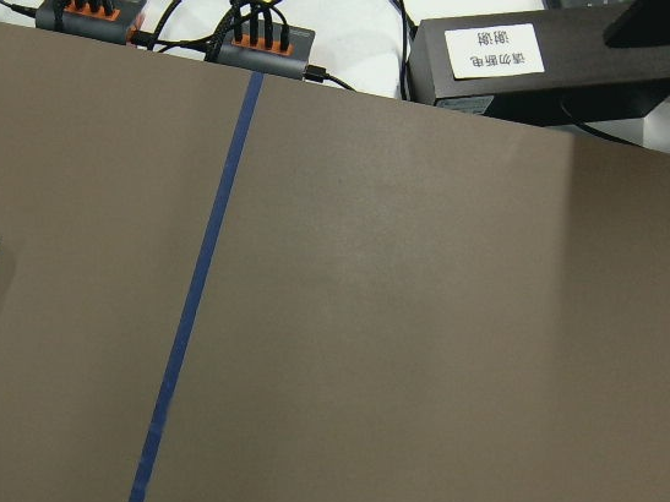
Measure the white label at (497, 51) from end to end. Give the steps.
Real span ≈ 8.0 cm
Opposite edges: (449, 55), (538, 48)
Span in the image = √((538 − 449)² + (55 − 48)²) = 89 px
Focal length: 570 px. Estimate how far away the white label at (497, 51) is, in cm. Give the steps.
Distance = focal length × real span / span in the image = 570 × 8.0 / 89 = 51.2 cm
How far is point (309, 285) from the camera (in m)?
0.411
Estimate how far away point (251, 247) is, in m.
0.417
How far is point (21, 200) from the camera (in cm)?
42.6
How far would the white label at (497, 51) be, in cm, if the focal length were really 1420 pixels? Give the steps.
Distance = focal length × real span / span in the image = 1420 × 8.0 / 89 = 127.6 cm
